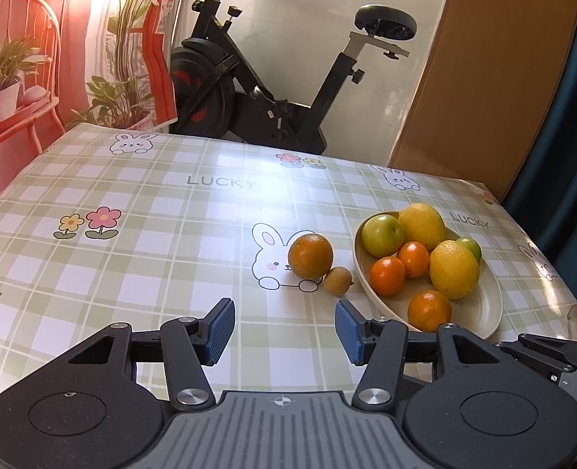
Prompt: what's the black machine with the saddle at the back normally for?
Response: indoor cycling exercise

Prompt: How much farther from the camera is the wooden panel at [488, 69] than the small brown fruit at [338, 281]? Use a full sentence.
Response: The wooden panel at [488, 69] is farther from the camera than the small brown fruit at [338, 281] by 21.5 centimetres.

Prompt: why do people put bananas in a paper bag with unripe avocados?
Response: Bananas give off ethylene gas, which helps the avocados ripen faster.

Prompt: Who is nearer to the camera, the spot at [223, 205] or the plate at [492, 317]? Use a full sentence.
Response: Of the spot at [223, 205] and the plate at [492, 317], the camera is closer to the plate at [492, 317].

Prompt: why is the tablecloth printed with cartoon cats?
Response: They're rabbits, not cats.

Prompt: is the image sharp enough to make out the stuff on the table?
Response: Yes, the table and the fruit on it are bright and clear.

